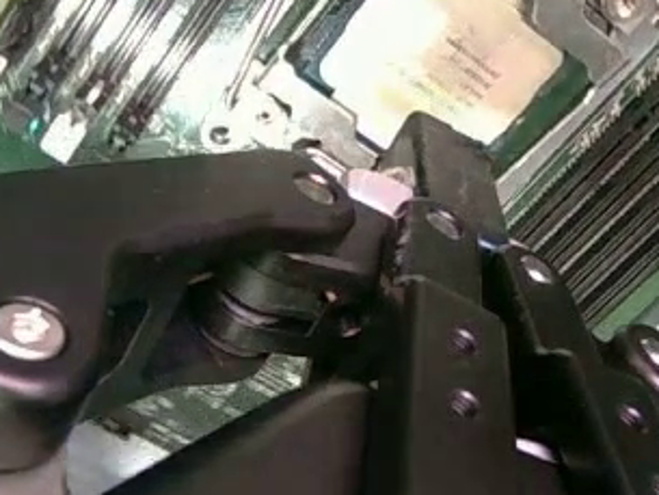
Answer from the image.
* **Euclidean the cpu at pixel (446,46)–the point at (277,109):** 4 centimeters.
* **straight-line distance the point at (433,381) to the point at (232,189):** 4 centimeters.
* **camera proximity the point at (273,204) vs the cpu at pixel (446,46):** The point at (273,204).
